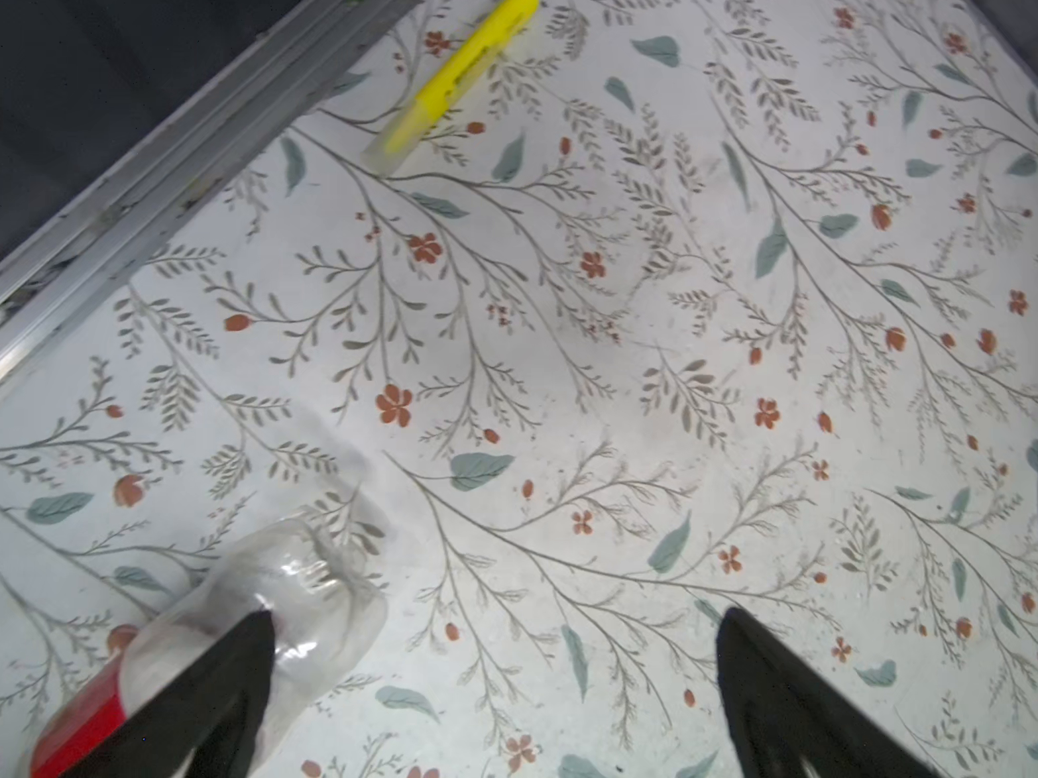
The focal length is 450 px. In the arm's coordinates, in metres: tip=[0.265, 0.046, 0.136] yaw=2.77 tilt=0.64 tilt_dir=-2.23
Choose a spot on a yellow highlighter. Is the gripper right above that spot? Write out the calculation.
Yellow highlighter: at (462, 69)
Spot straight below the gripper: (438, 531)
Gap right in the picture ≈ 0.007 m
Gap up in the picture ≈ 0.213 m
Picture right, in the arm's axes = (cos(yaw), sin(yaw)) = (cos(2.77), sin(2.77)) = (-0.932, 0.363)
Picture up, in the arm's axes = (-sin(yaw), cos(yaw)) = (-0.363, -0.932)
Move = gap right * picture right + gap up * picture up = 0.007 * (-0.932, 0.363) + 0.213 * (-0.363, -0.932) = (-0.084, -0.196) m
Goal = tip + move = (0.265, 0.046) + (-0.084, -0.196) = (0.181, -0.150) m
Distance to move = sqrt((-0.084)^2 + (-0.196)^2) = 0.213 m
Lined up (within 0.02 m)? 0.213 >= 0.02, so no
